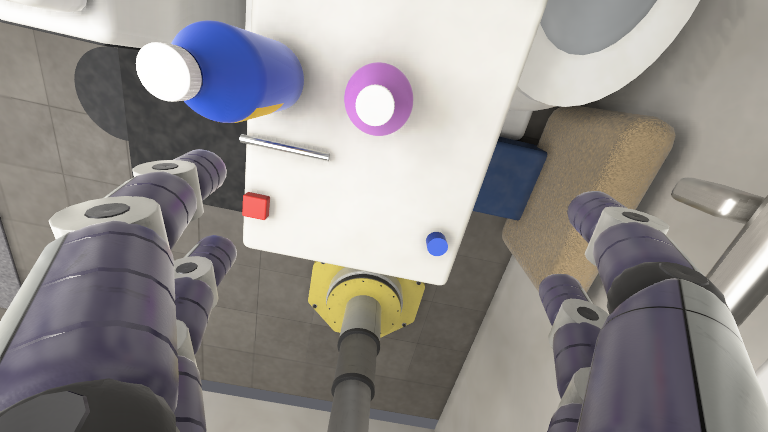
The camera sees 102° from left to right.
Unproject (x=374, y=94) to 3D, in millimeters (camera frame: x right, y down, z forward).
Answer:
(-9, -109, 280)

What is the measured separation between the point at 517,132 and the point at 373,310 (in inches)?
37.16

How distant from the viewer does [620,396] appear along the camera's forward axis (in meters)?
0.06

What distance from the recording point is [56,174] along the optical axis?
4.602ft

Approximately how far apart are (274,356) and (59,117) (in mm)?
1518

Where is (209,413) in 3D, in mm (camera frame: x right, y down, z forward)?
(-1034, 1170, 1841)

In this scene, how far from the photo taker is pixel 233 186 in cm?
138.3

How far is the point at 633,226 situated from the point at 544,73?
0.74 meters

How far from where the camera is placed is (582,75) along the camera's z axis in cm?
73.2

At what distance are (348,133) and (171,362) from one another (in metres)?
0.45

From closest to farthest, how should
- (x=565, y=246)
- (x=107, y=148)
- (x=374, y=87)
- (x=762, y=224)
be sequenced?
(x=374, y=87) → (x=762, y=224) → (x=565, y=246) → (x=107, y=148)

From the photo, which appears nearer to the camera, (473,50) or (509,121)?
(473,50)

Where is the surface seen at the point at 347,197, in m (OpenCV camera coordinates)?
(-0.063, -0.032, 0.534)

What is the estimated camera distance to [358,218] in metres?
0.55

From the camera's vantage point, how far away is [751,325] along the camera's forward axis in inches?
22.46

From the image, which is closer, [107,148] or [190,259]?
[190,259]

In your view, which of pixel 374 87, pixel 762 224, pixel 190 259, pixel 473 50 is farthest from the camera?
pixel 473 50

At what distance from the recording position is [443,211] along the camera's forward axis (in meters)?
0.54

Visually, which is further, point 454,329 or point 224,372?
point 224,372

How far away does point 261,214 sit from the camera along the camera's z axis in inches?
20.83

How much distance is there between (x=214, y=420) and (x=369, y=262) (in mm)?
1912

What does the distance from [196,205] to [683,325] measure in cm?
18.3

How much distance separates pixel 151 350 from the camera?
0.06 metres
